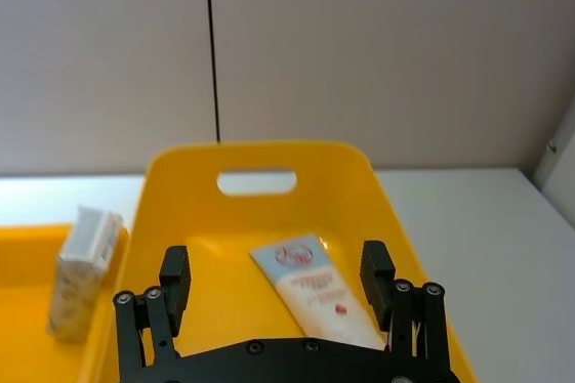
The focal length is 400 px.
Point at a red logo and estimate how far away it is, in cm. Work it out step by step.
Pixel: (297, 255)
Opposite edges: (276, 255), (313, 255)
Span in pixels = 313 - 276 = 37 px
Actual span: about 3.8 cm
Depth = focal length * actual span / span in pixels = 400 * 3.8 / 37 = 41.1 cm
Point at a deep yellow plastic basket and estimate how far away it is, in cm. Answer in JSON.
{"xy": [336, 202], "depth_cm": 41.5}
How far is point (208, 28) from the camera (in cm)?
38.6
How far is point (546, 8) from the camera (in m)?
0.390
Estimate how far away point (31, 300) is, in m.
0.367
